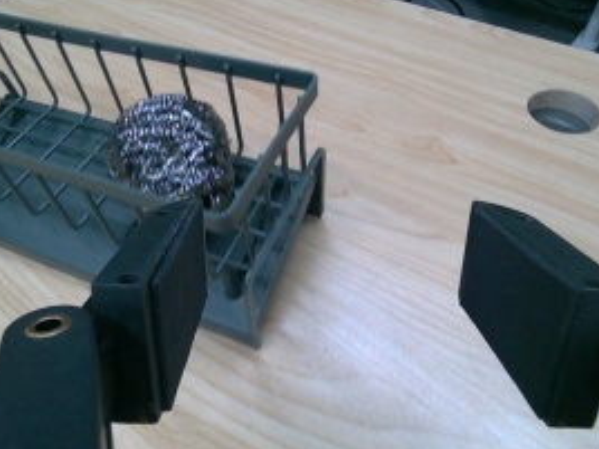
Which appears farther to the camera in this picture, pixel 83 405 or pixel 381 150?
pixel 381 150

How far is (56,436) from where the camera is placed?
4.9 cm

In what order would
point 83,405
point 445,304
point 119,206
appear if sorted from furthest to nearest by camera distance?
point 119,206, point 445,304, point 83,405

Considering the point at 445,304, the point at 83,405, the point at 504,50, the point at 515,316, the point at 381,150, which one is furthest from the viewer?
the point at 504,50

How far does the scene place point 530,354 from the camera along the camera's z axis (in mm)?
79

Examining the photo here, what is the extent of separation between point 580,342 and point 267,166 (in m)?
0.13

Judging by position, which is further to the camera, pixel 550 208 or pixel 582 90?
pixel 582 90

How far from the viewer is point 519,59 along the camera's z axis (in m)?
0.39

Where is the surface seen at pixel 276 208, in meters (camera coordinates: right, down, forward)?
(-0.012, -0.008, 0.250)

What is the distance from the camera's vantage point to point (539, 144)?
324 mm

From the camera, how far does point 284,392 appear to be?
0.756 ft

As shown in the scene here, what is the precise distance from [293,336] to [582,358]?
18.6cm

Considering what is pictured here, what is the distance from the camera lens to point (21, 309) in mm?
268

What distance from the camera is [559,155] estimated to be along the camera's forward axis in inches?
12.48

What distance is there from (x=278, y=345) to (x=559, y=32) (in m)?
1.64

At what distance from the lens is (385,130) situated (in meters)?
0.34

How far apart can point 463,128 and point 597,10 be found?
54.59 inches

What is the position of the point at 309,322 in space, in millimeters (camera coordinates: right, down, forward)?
(5, 51, 252)

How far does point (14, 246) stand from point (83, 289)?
5.2 cm

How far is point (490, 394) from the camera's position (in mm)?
225

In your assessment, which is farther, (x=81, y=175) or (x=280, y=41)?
(x=280, y=41)

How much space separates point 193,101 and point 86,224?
0.11 metres

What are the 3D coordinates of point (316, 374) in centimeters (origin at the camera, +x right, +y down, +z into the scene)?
(0.8, 7.2, 23.5)
